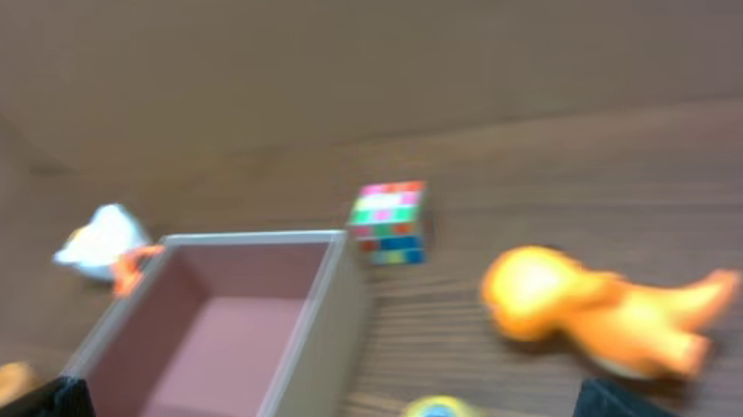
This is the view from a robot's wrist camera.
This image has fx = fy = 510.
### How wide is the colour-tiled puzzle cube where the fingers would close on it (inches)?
2.6 inches

